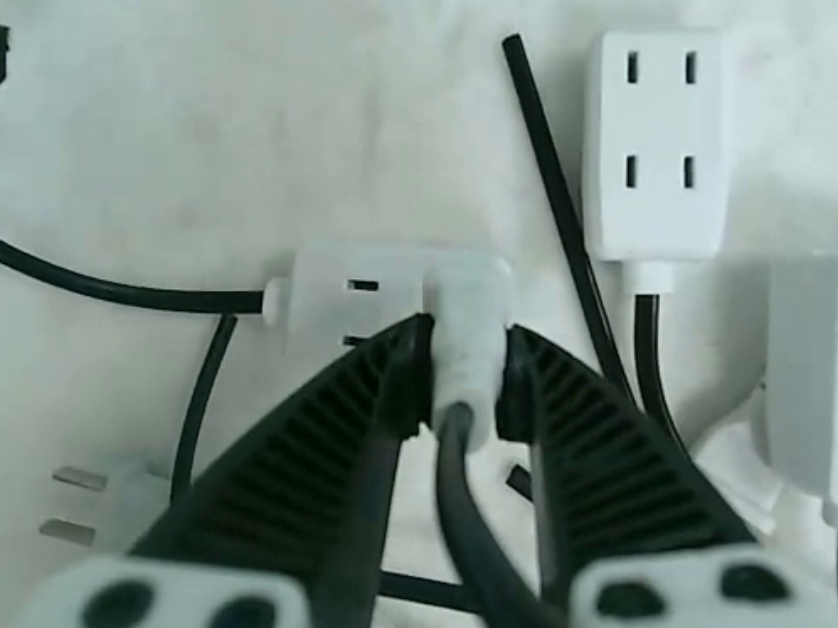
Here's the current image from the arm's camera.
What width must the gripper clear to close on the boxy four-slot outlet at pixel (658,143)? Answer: around 3.0 cm
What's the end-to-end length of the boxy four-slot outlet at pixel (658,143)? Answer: around 4.8 cm
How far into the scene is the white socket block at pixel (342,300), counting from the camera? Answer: around 18.7 cm
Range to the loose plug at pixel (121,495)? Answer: around 18.5 cm
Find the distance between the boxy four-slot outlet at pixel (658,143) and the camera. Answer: around 16.1 cm
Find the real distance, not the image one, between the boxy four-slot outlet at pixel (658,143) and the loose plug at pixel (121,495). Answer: around 15.0 cm
